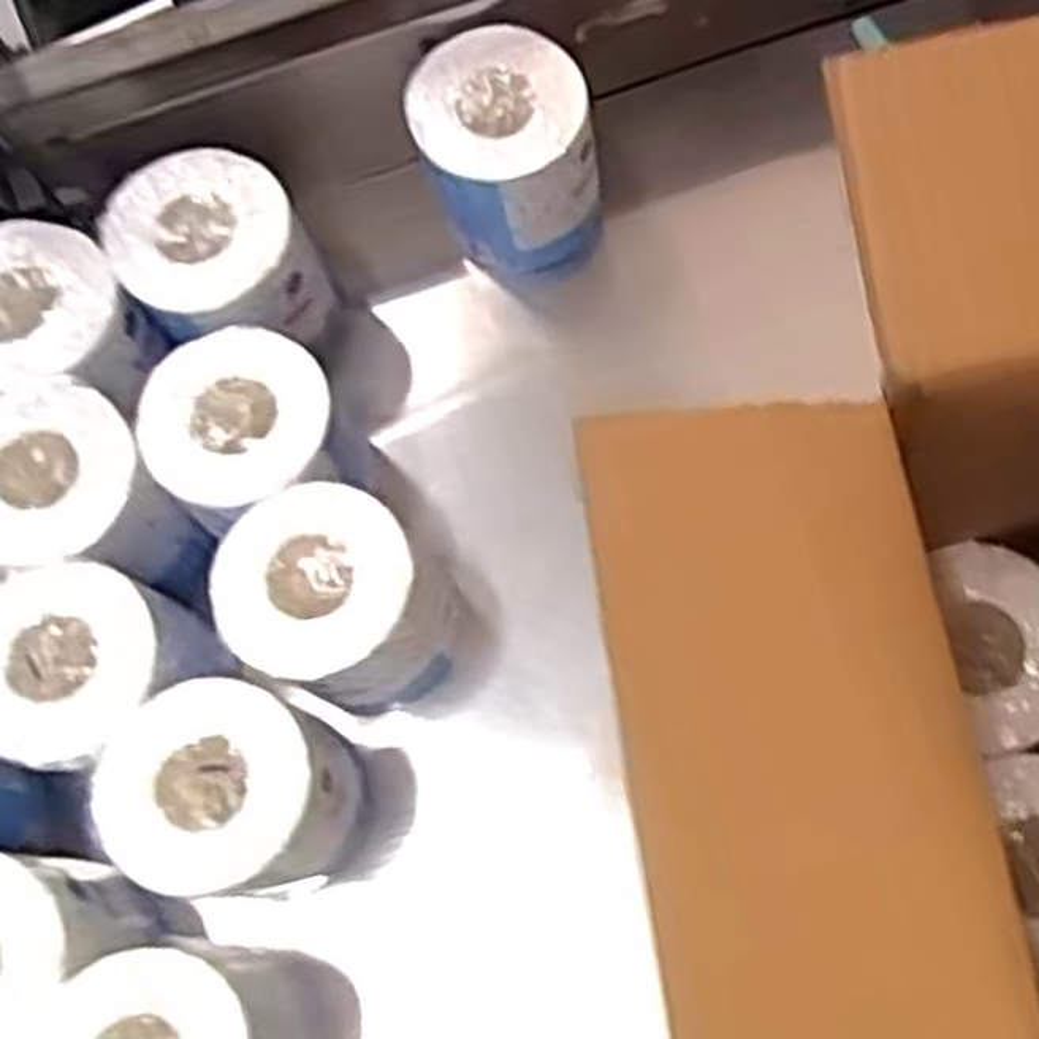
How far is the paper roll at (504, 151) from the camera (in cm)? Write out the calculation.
Opposite edges: (502, 22), (502, 277)
Physical size ≈ 15.1 cm
Size in the image = 277 - 22 = 255 px
Focal length ≈ 1250 px
Depth = focal length * physical size / size in the image = 1250 * 15.1 / 255 = 74.0 cm
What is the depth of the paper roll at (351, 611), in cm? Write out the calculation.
Opposite edges: (209, 596), (461, 598)
Physical size ≈ 13.2 cm
Size in the image = sqrt((461 - 209)^2 + (598 - 596)^2) = 252 px
Depth = focal length * physical size / size in the image = 1250 * 13.2 / 252 = 65.5 cm
